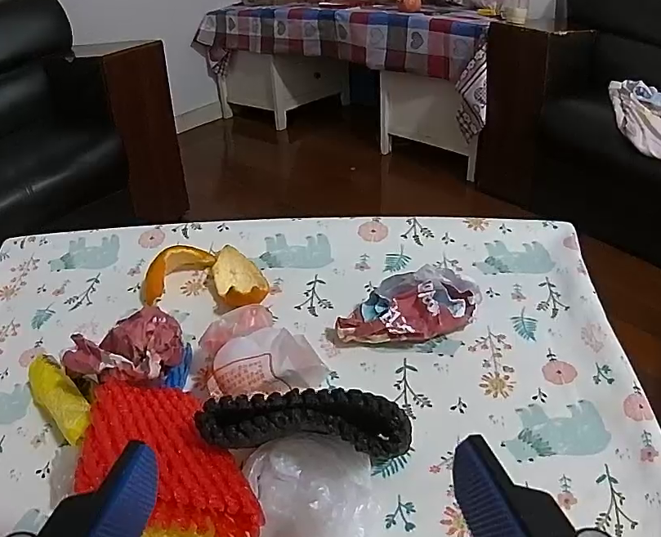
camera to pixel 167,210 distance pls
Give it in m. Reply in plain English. It's 1.37m away.
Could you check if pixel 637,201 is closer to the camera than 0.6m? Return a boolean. False
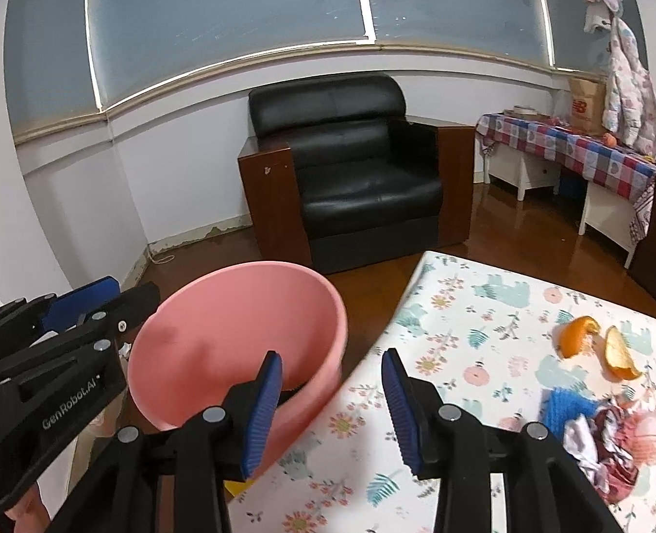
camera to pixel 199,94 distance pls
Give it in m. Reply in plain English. It's 1.30m away.
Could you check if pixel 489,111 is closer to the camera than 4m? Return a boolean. True
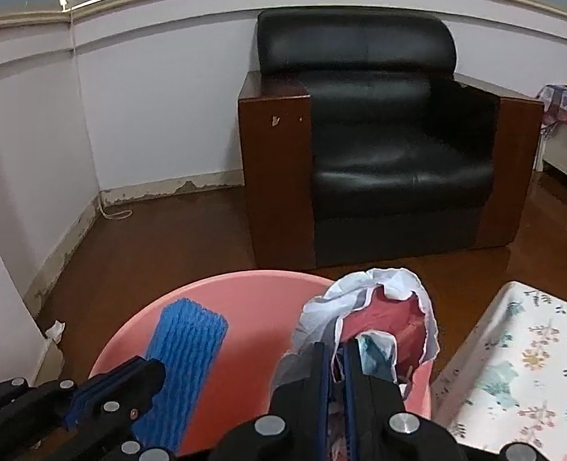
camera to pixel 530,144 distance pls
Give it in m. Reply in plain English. It's 0.94m away.
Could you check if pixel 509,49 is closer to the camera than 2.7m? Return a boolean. True
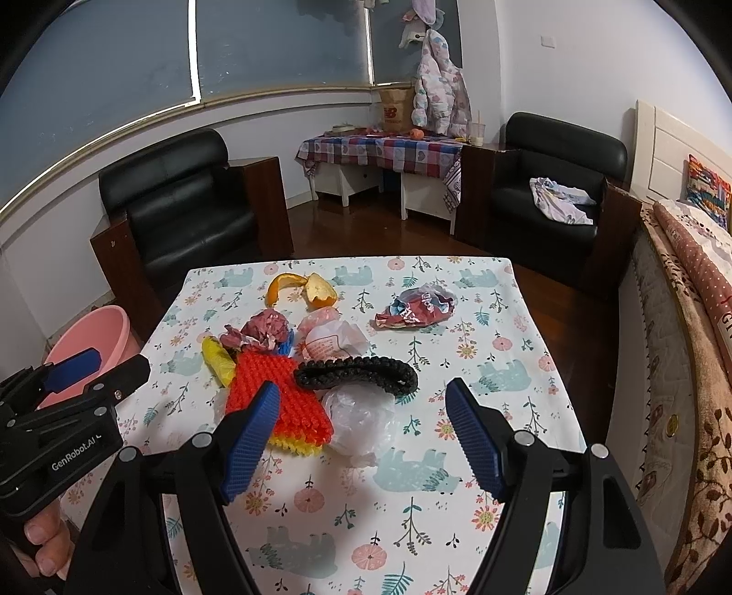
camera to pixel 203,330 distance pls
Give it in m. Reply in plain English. It's 0.32m away.
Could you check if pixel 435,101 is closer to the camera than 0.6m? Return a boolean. False
